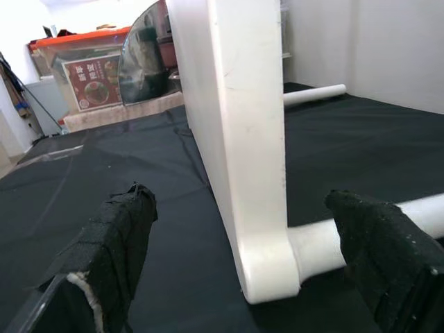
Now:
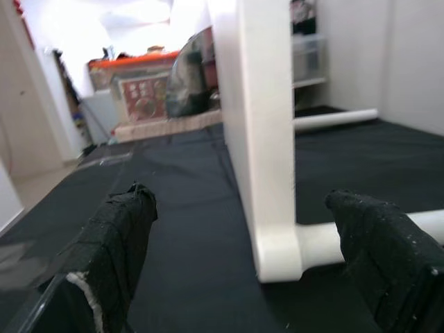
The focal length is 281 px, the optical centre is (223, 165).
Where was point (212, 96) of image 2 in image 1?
[171, 77]
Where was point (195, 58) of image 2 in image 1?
[150, 35]
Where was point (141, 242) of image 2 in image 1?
on the gripper
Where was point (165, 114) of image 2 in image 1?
[120, 98]
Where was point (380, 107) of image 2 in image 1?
[347, 82]
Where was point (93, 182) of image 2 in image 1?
[36, 183]
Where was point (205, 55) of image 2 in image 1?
[160, 31]
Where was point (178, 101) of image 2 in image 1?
[134, 84]
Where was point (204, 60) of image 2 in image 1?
[159, 37]
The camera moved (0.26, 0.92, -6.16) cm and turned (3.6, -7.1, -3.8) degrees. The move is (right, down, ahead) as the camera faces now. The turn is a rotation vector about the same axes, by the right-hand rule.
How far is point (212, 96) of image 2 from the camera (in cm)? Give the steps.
Match in image 1: (171, 77)
Lens distortion: small
Corrected for the turn = (171, 77) rotated by (-3.6, 7.1, 3.8) degrees = (212, 95)
Disparity in y = 95 - 96 = -1 px, too small to triangulate
Depth by eye ≈ 130.4 cm
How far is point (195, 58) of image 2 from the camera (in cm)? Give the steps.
Match in image 1: (150, 35)
Lens distortion: small
Corrected for the turn = (150, 35) rotated by (-3.6, 7.1, 3.8) degrees = (195, 55)
Disparity in y = 55 - 58 = -3 px, too small to triangulate
Depth by eye ≈ 123.4 cm
